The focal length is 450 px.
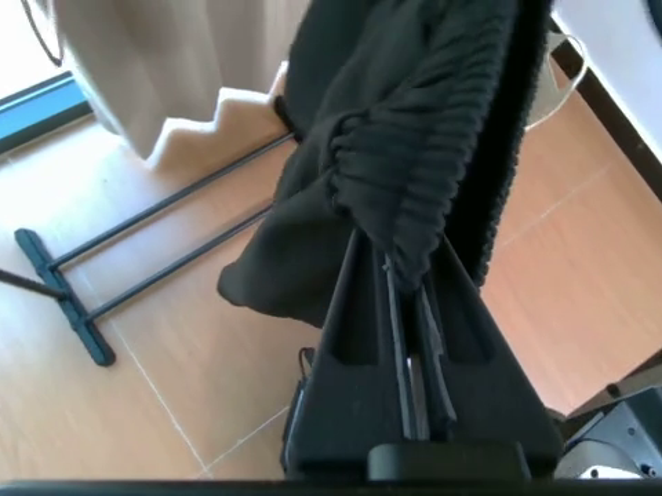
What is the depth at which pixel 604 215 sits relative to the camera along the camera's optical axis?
1.472m

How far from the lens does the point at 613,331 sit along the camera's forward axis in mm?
1365

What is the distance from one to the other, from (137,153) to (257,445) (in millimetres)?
815

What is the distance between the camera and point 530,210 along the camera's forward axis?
144.4 centimetres

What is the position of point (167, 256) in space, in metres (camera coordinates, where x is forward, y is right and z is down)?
(1.252, -0.439, 0.024)

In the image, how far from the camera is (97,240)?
1.223 m

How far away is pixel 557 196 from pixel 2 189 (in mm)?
1635

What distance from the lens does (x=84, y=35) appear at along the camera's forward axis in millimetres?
814

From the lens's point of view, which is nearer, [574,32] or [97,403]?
[97,403]

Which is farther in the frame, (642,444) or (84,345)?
(84,345)

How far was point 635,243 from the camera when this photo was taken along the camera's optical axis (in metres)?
1.455

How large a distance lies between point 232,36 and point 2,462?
44.81 inches

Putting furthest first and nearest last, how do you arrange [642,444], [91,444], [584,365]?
[584,365] > [91,444] > [642,444]

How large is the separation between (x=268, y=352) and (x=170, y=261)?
1.185ft

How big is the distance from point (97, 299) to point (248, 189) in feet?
1.612

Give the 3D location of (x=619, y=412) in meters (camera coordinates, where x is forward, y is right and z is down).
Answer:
(0.386, 0.261, 0.149)

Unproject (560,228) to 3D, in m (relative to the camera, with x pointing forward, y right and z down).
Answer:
(1.439, 0.761, -0.067)

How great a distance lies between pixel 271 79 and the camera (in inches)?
52.78

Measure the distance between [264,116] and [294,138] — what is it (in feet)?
0.390

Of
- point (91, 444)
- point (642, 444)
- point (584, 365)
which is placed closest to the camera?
point (642, 444)

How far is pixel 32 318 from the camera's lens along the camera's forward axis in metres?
1.169

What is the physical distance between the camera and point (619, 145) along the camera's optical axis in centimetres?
153.3
